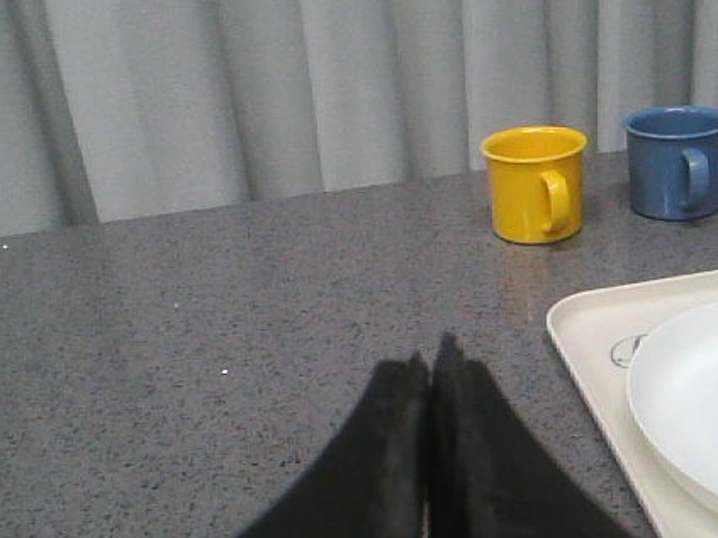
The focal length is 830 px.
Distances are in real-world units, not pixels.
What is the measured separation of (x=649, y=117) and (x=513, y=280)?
7.56 inches

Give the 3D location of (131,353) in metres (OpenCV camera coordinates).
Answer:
(-0.141, 0.052, 0.539)

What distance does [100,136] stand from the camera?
2.399ft

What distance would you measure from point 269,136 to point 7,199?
22.8 centimetres

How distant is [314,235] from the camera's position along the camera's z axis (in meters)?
0.678

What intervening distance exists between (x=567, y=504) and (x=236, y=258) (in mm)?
586

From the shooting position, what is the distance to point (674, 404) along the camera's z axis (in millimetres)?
404

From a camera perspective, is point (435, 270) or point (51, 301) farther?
point (51, 301)

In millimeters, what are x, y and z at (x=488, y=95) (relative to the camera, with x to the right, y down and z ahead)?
(118, -159, 752)

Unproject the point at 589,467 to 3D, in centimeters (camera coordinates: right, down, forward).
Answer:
(10.6, 9.1, 37.9)

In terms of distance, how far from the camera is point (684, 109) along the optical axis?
62.9cm

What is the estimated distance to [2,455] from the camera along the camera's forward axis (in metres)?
0.460

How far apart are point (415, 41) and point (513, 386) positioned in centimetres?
40.0

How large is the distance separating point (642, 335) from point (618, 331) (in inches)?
0.55

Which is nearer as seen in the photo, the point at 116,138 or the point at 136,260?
the point at 136,260

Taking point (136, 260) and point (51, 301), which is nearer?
point (51, 301)

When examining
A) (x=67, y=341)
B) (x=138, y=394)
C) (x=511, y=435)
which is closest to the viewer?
(x=511, y=435)

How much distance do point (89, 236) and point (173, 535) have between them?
1.359 ft

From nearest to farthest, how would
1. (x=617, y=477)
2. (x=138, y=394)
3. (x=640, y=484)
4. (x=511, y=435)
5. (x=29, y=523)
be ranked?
(x=511, y=435)
(x=640, y=484)
(x=617, y=477)
(x=29, y=523)
(x=138, y=394)

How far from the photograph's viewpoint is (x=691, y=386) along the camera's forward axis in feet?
1.367

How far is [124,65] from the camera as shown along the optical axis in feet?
2.329

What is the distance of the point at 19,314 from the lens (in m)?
0.614

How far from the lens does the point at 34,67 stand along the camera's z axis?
2.387ft
